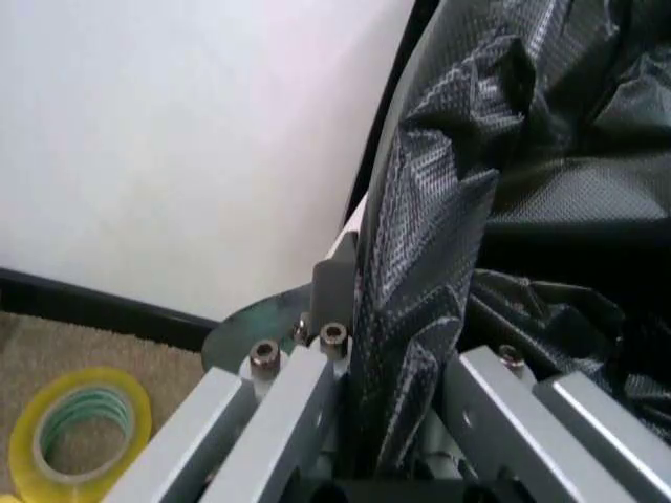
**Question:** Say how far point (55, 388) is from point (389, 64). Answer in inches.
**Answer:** That's roughly 17.4 in.

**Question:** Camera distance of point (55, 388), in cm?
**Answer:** Looks like 36.4 cm.

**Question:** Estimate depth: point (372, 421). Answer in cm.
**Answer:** That's 8.5 cm.

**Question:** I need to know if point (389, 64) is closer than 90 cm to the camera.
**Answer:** yep

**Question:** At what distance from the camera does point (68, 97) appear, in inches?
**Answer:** That's 13.0 in.

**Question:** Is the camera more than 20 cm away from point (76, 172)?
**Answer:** yep

